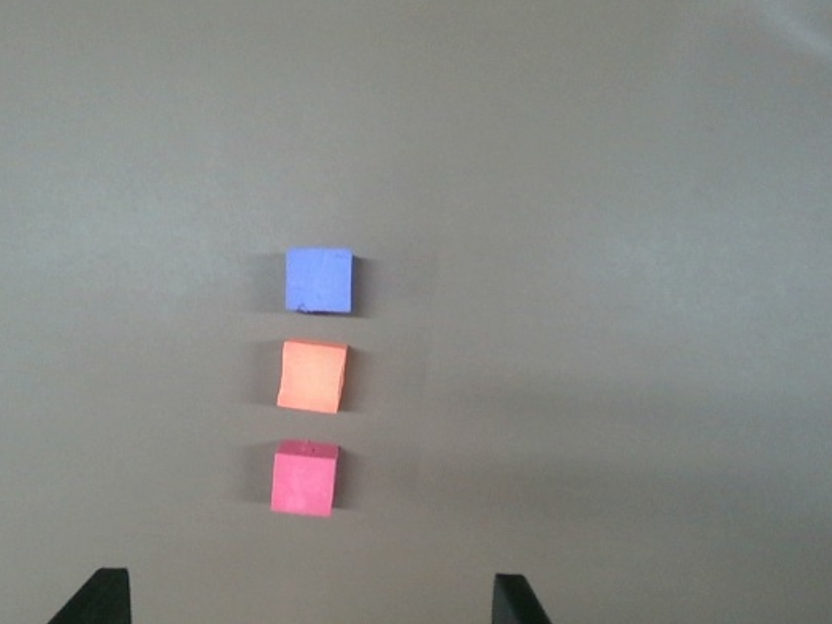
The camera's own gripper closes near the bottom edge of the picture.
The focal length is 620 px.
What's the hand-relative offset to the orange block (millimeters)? 28 millimeters left, then 35 millimeters up, then 430 millimeters forward
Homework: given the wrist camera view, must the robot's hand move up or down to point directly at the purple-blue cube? up
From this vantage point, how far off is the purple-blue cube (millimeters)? 580 millimeters
